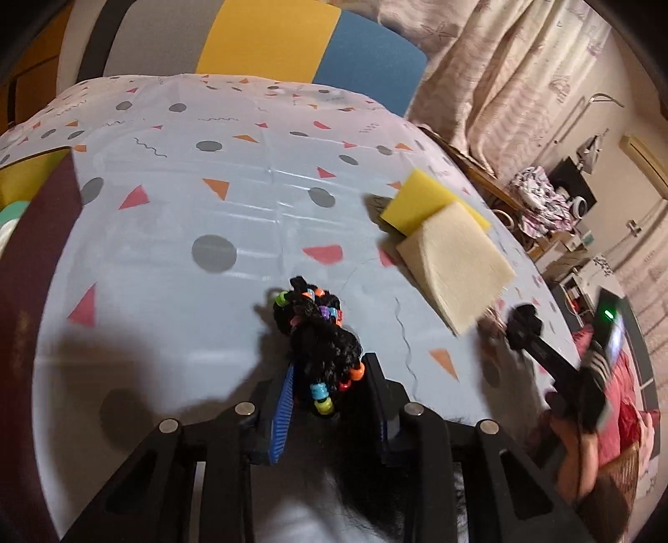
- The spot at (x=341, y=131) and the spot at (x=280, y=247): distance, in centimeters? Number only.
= 34.5
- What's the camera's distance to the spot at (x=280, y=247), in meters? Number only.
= 0.186
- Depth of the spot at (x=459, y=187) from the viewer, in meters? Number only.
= 0.469
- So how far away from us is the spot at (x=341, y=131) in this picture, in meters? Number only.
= 0.405
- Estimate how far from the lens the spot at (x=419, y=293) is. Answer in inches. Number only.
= 9.0
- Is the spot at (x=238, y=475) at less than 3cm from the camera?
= nope
